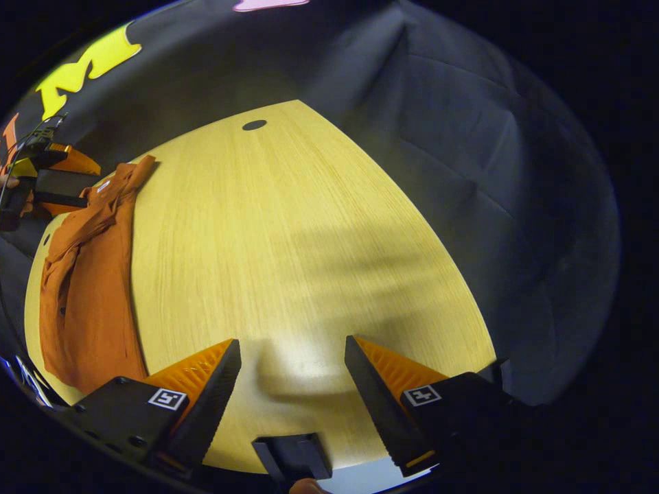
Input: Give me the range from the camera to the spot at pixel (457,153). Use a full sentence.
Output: The camera is separated from the spot at pixel (457,153) by 17.8 inches.
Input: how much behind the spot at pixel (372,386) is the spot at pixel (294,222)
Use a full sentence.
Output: Measured from the camera, the spot at pixel (294,222) sits behind the spot at pixel (372,386) by 5.9 inches.
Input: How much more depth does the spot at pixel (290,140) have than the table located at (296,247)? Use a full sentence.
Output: The spot at pixel (290,140) sits deeper in the scene than the table located at (296,247), by 4.8 inches.
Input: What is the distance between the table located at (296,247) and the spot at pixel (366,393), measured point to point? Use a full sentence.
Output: Measured point to point, the table located at (296,247) and the spot at pixel (366,393) are 6.6 inches apart.
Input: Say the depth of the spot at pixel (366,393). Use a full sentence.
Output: The estimated depth of the spot at pixel (366,393) from the camera is 3.8 inches.
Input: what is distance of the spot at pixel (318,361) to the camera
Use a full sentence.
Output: Judging by eye, the spot at pixel (318,361) is 6.3 inches from the camera.
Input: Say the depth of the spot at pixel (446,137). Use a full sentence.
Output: The depth at the spot at pixel (446,137) is 17.8 inches.
